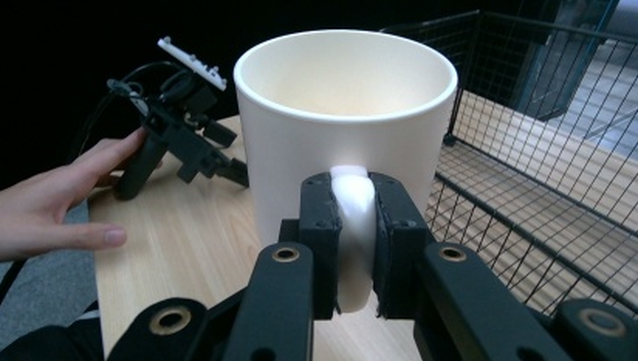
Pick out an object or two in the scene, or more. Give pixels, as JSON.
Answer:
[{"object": "black wire basket", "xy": [538, 151]}, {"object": "mug", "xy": [346, 112]}]

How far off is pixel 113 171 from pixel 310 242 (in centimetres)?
35.8

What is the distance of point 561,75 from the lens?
4.873 feet

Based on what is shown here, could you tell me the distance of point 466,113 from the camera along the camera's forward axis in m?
0.521

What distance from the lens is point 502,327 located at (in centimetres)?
5.1

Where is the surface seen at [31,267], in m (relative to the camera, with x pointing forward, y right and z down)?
(1.125, -0.961, 0.290)

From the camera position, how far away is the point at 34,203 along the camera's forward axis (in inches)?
10.94

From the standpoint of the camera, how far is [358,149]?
3.57 inches

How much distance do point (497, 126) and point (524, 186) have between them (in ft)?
0.446

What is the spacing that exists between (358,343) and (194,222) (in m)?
0.201

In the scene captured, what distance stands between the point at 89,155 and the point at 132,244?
0.094 meters

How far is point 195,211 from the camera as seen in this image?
35.9 centimetres

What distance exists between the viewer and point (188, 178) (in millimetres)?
353

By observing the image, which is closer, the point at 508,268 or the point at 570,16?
the point at 508,268

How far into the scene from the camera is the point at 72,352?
0.285m

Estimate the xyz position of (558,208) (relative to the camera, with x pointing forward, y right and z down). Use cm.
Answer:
(34.8, 25.0, 2.9)

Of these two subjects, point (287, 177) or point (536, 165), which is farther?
point (536, 165)

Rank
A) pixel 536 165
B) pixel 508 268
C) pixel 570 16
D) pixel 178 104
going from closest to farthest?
pixel 508 268, pixel 178 104, pixel 536 165, pixel 570 16
